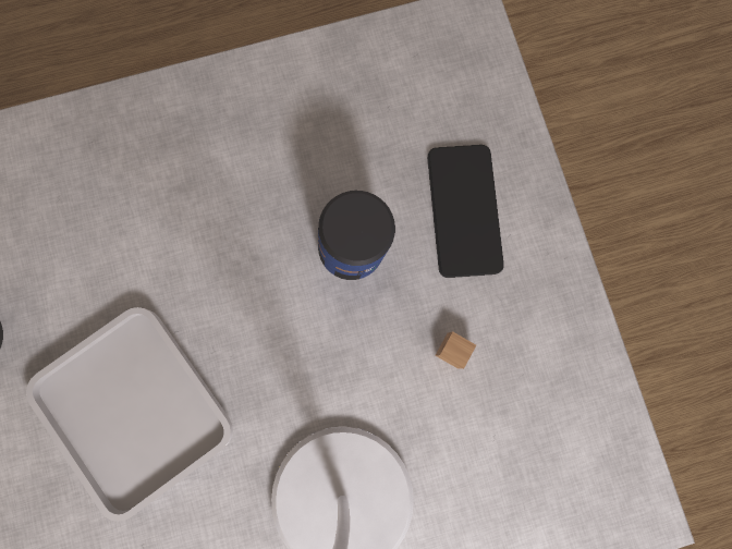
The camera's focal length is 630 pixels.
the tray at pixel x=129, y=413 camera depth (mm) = 658
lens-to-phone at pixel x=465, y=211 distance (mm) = 713
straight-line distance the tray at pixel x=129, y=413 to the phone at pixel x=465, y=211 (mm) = 430
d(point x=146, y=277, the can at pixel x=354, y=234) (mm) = 252
